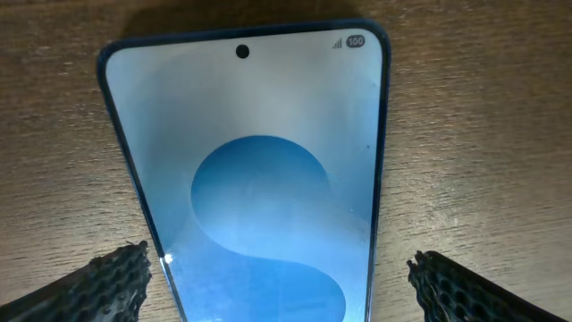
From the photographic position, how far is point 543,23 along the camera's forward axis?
0.282 feet

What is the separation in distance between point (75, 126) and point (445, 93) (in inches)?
4.67

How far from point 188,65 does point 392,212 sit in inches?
3.47

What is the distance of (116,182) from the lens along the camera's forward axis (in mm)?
99

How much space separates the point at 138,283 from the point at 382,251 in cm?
9.3

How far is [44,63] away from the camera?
0.270ft

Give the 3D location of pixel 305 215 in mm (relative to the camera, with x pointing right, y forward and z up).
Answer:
(6, 99, -18)

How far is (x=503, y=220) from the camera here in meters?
0.117

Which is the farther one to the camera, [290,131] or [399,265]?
[399,265]

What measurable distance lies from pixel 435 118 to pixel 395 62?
0.081 feet

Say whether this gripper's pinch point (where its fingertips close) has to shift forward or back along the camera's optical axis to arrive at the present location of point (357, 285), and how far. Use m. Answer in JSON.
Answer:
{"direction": "forward", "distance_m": 0.021}

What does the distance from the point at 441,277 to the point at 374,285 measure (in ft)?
0.148

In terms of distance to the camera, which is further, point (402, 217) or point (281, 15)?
point (402, 217)

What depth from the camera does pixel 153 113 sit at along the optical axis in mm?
82

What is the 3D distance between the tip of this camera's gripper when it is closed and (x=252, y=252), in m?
0.014

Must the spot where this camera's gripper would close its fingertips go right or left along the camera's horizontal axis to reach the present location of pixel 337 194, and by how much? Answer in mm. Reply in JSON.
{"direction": "right", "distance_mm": 18}

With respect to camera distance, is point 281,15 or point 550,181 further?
point 550,181

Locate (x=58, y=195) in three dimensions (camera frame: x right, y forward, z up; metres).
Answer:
(-0.080, 0.100, -0.012)

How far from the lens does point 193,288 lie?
0.112 m

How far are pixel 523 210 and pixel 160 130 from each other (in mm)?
139

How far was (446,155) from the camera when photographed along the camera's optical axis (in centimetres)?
10.3

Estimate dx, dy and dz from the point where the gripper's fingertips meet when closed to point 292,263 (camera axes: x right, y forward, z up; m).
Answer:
(0.003, 0.013, -0.004)

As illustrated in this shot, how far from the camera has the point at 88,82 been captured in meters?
0.085

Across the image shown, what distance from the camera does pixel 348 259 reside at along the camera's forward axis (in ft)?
0.360

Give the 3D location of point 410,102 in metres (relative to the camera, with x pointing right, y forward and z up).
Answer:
(0.040, 0.094, 0.019)
